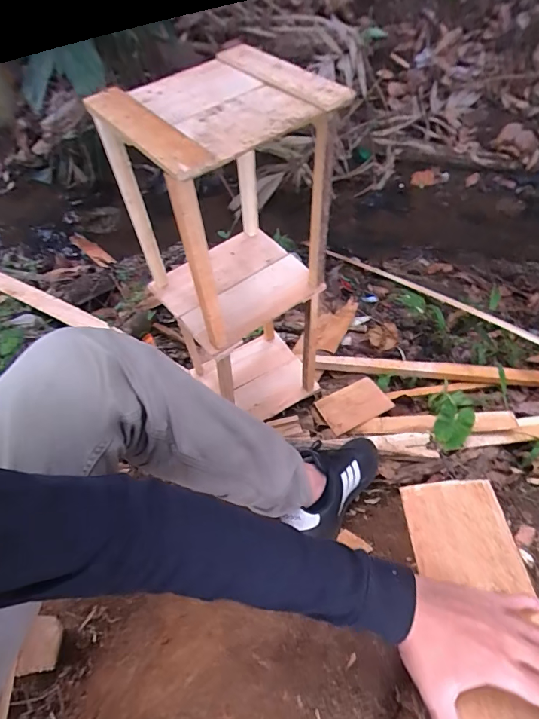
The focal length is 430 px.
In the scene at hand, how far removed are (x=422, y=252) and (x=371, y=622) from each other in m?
1.41

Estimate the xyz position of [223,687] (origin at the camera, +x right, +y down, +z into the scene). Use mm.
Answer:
(-59, 417, 543)

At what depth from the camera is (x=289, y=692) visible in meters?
0.53

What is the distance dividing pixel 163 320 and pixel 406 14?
1.89 meters

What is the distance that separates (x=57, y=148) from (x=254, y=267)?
182.2 centimetres

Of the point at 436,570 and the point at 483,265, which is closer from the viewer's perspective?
the point at 436,570

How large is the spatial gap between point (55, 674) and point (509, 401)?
0.98 m

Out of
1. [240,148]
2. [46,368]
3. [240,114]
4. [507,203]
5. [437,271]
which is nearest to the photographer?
[46,368]

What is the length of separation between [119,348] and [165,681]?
454mm

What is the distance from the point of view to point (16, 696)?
0.55 metres

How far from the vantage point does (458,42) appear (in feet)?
6.67

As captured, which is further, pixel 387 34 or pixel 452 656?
pixel 387 34

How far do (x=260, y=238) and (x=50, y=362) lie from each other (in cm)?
52.5

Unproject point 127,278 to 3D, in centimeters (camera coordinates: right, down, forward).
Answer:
(-43.5, -24.8, 131.0)

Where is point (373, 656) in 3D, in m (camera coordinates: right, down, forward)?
(0.131, 0.374, 0.538)

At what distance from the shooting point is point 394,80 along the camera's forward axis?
201.4 cm

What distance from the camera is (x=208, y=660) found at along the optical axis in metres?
0.56

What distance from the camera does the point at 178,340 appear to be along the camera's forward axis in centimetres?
117.4

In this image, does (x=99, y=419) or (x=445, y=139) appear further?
(x=445, y=139)

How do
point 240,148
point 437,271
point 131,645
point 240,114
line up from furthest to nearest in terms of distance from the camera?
point 437,271
point 131,645
point 240,114
point 240,148

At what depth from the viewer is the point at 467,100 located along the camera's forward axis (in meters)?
1.93

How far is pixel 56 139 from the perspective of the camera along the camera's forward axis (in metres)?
2.01

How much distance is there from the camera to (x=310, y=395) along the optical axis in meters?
0.99
